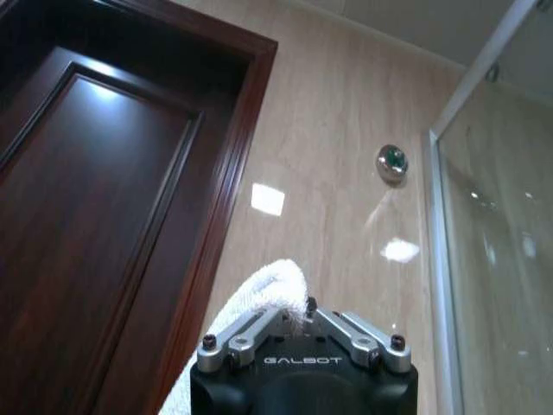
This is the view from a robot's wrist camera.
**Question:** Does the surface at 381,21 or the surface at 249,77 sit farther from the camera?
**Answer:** the surface at 381,21

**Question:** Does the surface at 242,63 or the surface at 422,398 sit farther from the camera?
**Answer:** the surface at 242,63

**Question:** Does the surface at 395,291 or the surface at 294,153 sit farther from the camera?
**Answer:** the surface at 294,153

